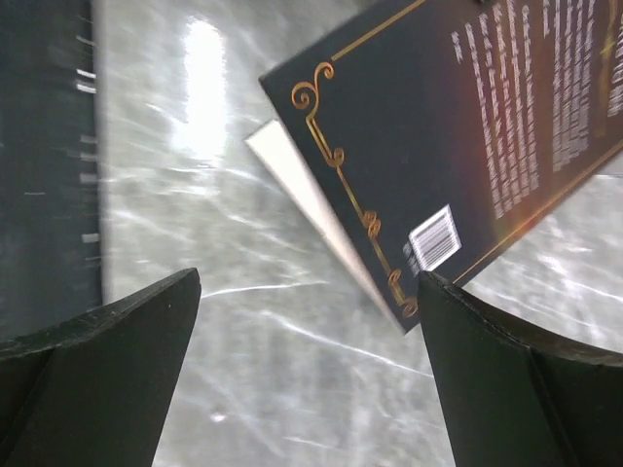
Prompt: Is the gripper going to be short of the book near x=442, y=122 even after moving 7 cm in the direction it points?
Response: no

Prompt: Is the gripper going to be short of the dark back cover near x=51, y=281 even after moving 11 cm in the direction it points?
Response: no

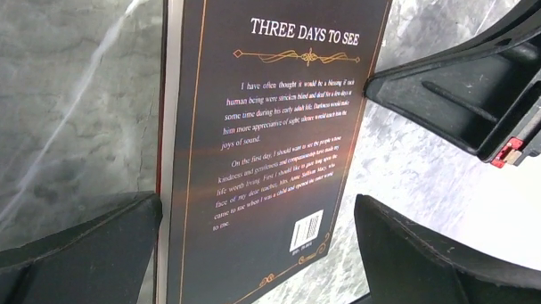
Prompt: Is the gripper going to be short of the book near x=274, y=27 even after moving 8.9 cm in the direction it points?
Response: no

